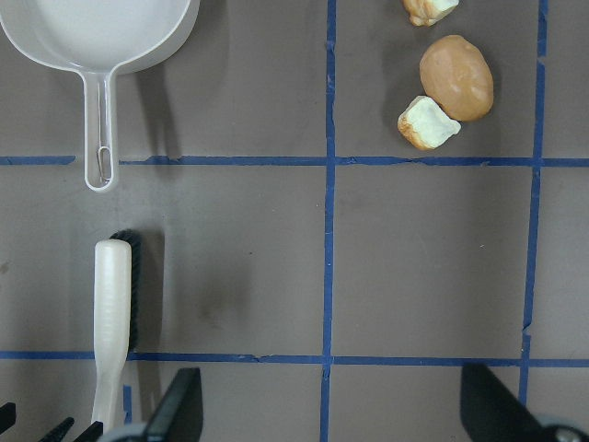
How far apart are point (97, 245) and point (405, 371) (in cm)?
38.3

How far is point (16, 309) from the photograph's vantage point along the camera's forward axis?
1.720 feet

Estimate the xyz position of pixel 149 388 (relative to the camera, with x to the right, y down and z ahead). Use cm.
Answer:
(-18.1, 20.6, 52.6)

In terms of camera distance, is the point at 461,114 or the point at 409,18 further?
the point at 409,18

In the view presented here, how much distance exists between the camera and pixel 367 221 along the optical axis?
19.74 inches

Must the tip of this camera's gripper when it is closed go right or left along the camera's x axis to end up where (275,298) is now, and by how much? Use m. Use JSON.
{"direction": "left", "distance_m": 0.037}

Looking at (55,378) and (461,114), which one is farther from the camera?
(55,378)

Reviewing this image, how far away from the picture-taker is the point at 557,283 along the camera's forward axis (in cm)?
50.0

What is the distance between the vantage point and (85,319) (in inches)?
20.57

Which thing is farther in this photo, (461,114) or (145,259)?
(145,259)

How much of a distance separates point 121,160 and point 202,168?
0.097 m

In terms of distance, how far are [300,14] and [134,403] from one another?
50.6 cm

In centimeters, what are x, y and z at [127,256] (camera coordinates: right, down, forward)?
(-18.3, 3.8, 46.4)

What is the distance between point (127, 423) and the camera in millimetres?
531

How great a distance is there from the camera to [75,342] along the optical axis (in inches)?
20.67

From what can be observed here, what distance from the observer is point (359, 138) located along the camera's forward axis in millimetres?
494

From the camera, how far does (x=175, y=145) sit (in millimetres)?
502

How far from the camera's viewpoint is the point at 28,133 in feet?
1.660

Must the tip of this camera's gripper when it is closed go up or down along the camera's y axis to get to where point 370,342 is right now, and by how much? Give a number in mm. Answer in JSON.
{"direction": "down", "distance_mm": 87}

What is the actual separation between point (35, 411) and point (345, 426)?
0.388 metres

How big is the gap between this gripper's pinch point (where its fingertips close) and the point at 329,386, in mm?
387

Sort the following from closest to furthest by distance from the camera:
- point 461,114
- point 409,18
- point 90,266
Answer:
point 461,114 → point 409,18 → point 90,266

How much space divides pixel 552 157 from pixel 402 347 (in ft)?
0.918

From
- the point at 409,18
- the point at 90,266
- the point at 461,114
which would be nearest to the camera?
the point at 461,114

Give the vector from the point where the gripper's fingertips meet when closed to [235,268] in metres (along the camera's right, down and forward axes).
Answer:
(-0.085, -0.001, 0.351)

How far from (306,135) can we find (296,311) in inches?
8.20

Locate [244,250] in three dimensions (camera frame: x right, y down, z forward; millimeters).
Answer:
(-62, 34, 509)
